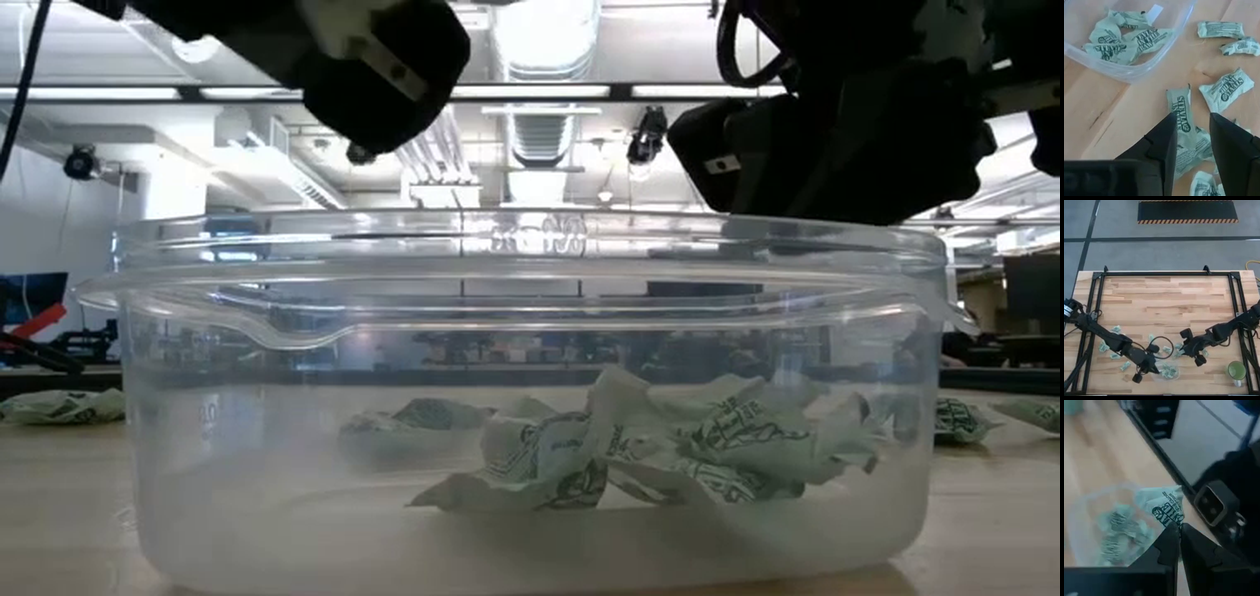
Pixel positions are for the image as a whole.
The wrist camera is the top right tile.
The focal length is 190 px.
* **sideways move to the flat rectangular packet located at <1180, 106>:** 0.9 centimetres to the left.
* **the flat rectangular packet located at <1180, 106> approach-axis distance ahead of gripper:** 5.9 centimetres.
